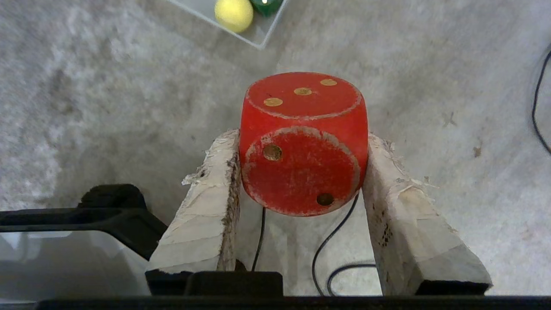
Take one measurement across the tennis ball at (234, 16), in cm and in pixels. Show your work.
Actual size ≈ 6.1 cm
Edge pixels: (215, 16), (252, 16)
Size in pixels = 252 - 215 = 37 px
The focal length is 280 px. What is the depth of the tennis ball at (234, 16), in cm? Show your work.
Distance = focal length · actual size / size in pixels = 280 · 6.1 / 37 = 46.2 cm
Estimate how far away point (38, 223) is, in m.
0.33
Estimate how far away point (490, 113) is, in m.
0.52
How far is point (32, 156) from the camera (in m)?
0.56
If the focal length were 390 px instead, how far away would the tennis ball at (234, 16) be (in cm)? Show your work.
Distance = focal length · actual size / size in pixels = 390 · 6.1 / 37 = 64.3 cm
